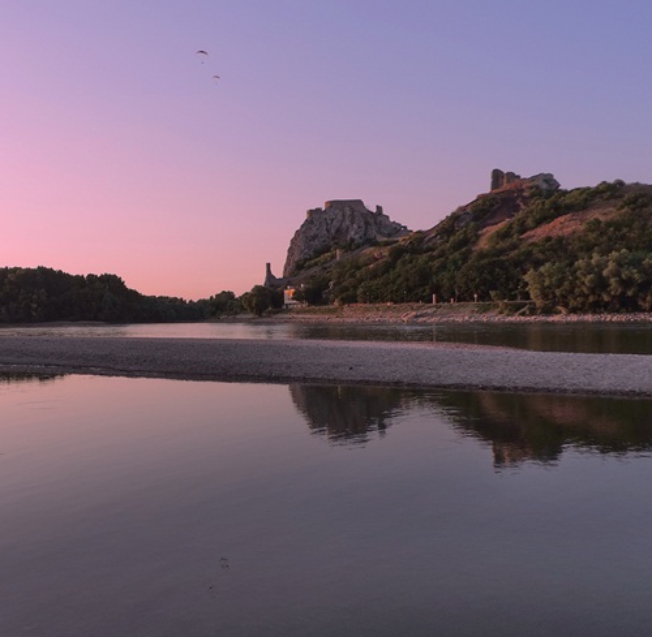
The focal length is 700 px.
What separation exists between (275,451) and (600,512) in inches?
376

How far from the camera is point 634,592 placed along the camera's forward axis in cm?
1007

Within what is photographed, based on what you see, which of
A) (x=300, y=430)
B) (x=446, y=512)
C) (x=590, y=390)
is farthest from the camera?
(x=590, y=390)

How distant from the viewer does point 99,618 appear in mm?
9149

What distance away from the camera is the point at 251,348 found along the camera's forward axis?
5554 cm

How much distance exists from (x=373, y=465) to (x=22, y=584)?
32.4ft

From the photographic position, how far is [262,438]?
22412 millimetres

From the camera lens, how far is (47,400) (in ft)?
108

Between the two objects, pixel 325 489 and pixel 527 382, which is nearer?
pixel 325 489

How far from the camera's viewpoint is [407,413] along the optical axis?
26971 mm

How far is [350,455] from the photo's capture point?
19.8 m

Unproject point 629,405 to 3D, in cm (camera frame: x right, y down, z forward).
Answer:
(1194, 346, 2769)

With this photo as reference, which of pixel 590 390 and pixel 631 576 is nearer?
pixel 631 576

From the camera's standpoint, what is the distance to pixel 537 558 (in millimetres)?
11439

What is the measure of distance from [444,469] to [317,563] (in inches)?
279

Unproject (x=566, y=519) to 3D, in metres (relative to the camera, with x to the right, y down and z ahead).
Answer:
(4.62, 3.86, 13.43)

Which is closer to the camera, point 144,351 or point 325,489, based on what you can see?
point 325,489

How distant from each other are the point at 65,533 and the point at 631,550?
10.0m

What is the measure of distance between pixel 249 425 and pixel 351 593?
15.2m

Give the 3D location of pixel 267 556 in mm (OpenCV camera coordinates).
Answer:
(-970, 3987, 11548)

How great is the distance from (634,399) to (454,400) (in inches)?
289

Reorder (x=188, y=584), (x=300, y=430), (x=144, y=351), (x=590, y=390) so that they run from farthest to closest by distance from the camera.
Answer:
(x=144, y=351), (x=590, y=390), (x=300, y=430), (x=188, y=584)

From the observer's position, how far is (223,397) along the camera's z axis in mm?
32853
